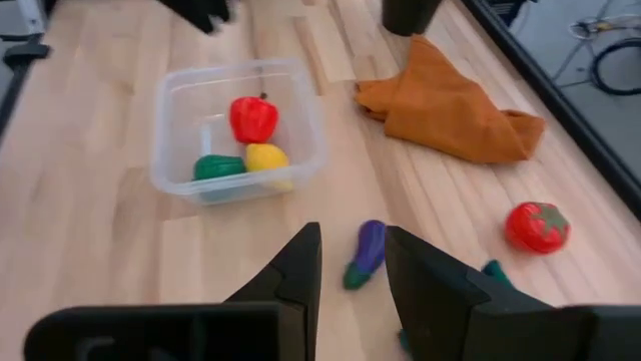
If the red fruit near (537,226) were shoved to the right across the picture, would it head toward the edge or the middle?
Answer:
the edge
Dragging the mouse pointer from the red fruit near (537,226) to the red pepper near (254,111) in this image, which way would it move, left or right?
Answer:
left
